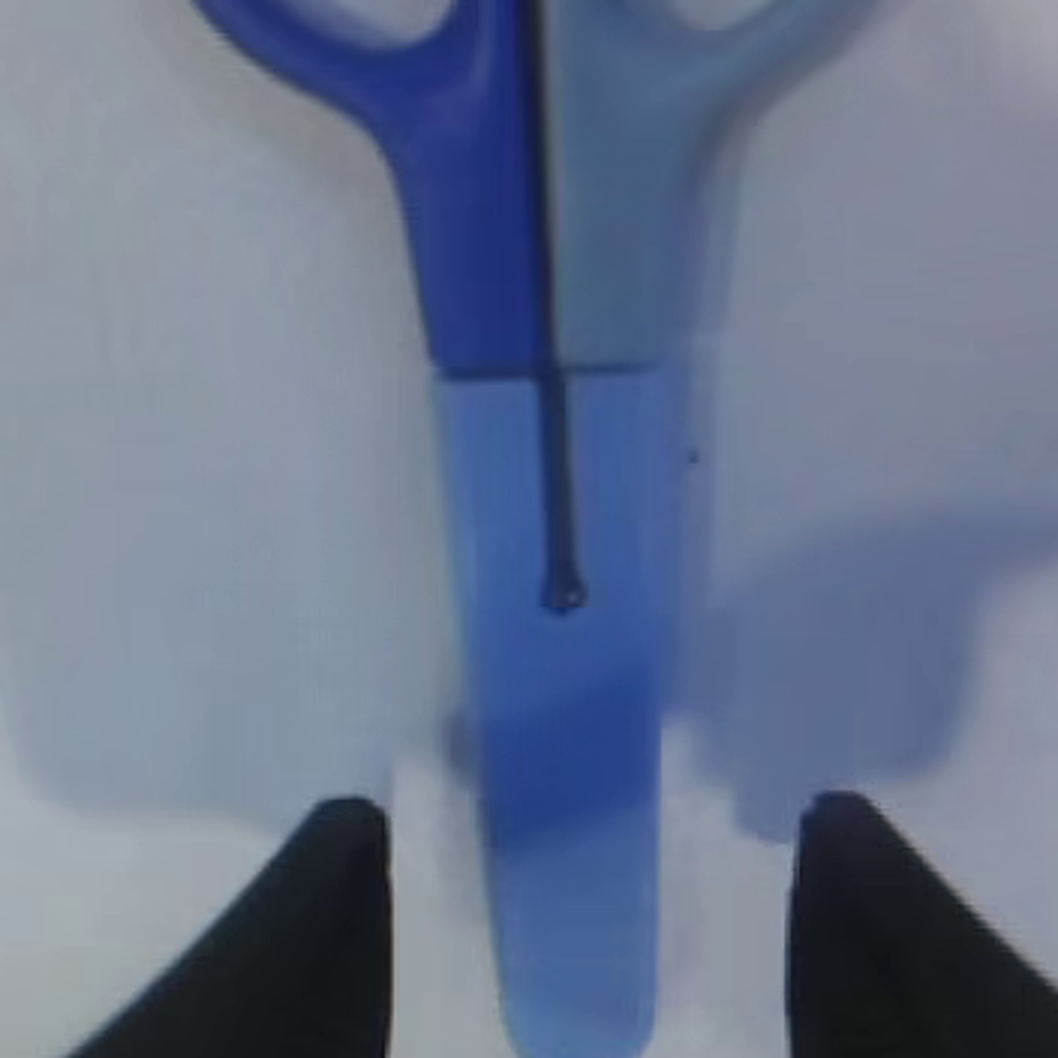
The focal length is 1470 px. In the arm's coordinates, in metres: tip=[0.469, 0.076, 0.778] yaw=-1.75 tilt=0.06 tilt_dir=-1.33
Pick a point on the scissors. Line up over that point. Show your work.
Scissors: pixel (551, 440)
Spot straight below the gripper: (589, 848)
Offset right in the image ~ -0.004 m
Offset up in the image ~ 0.037 m
Image right, in the arm's axes = (cos(yaw), sin(yaw)) = (cos(-1.75), sin(-1.75)) = (-0.178, -0.984)
Image up, in the arm's axes = (-sin(yaw), cos(yaw)) = (0.984, -0.178)
Move = offset right * image right + offset up * image up = -0.004 * (-0.178, -0.984) + 0.037 * (0.984, -0.178) = (0.037, -0.003) m
New position = tip + move = (0.469, 0.076) + (0.037, -0.003) = (0.506, 0.073) m
Distance to move = sqrt(0.037**2 + (-0.003)**2) = 0.037 m
Lined up already (within 0.02 m)? 0.037 >= 0.02, so no
